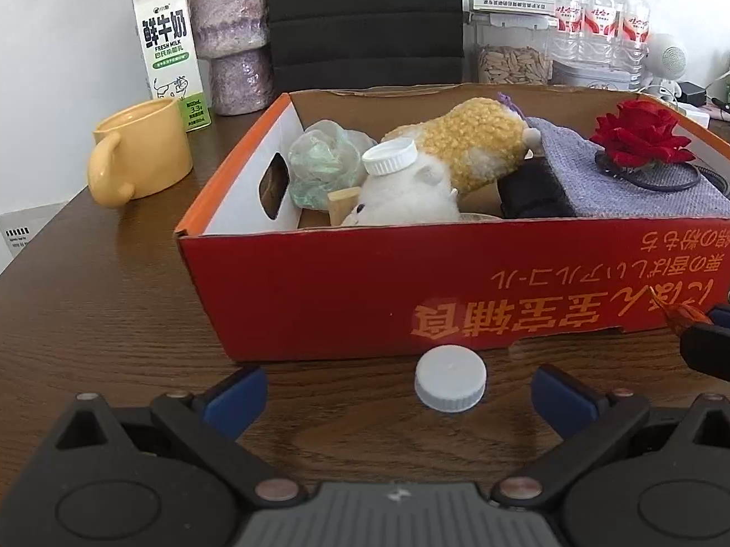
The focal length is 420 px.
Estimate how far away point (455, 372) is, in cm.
16.4
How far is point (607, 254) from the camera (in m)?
0.149
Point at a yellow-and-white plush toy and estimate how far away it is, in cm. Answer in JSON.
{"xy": [481, 139], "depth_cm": 23.2}
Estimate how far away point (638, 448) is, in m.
0.077
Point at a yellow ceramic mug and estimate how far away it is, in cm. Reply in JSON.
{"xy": [141, 154], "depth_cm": 31.8}
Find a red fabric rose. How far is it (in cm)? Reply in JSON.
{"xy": [639, 137], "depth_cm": 18.9}
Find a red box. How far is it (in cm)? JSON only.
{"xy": [284, 289], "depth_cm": 15.2}
